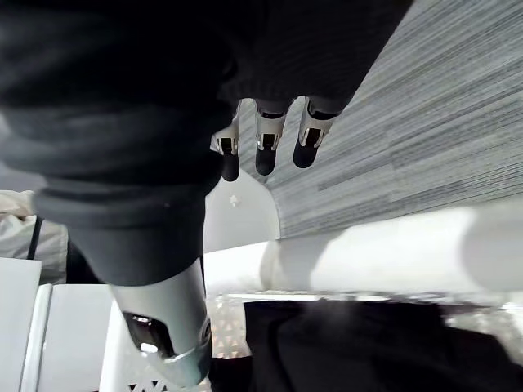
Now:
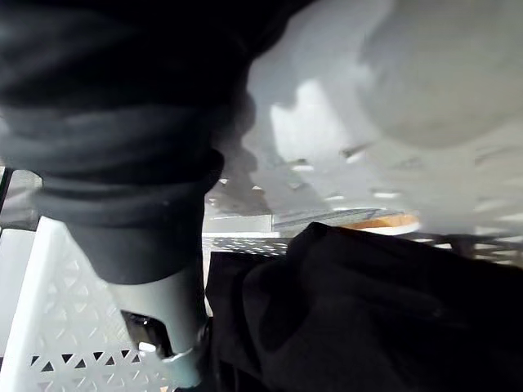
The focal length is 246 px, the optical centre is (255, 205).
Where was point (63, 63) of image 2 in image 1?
on the gripper
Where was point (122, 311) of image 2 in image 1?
on the gripper
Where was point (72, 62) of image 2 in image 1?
on the gripper
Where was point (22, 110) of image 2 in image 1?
on the gripper
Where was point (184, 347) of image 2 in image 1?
on the gripper
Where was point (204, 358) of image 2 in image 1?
on the gripper
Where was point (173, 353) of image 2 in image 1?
on the gripper
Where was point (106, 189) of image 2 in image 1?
on the gripper
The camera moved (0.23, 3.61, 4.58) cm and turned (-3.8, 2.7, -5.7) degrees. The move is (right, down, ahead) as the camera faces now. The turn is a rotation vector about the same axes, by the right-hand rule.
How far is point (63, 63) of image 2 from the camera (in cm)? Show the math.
Match in image 1: it moves with the camera, so can't triangulate
Estimated depth ~ 3.7 cm
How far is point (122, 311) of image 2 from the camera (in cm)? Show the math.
Match in image 1: it moves with the camera, so can't triangulate
Estimated depth ~ 6.7 cm
